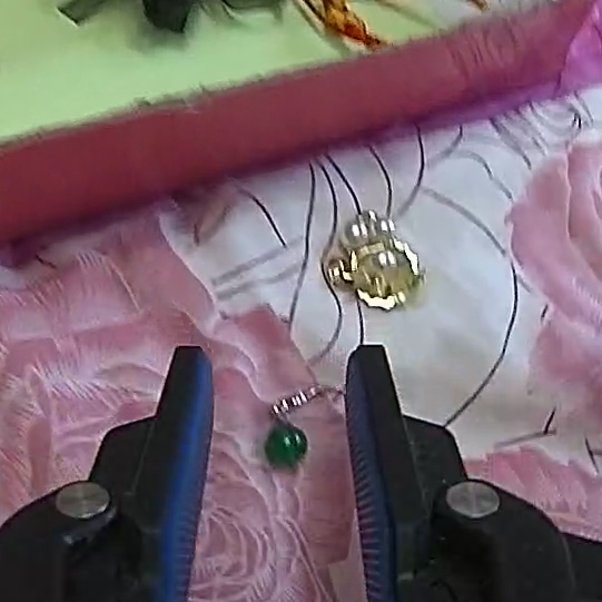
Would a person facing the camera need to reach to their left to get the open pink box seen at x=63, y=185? no
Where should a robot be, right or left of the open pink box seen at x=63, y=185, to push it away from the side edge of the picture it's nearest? left
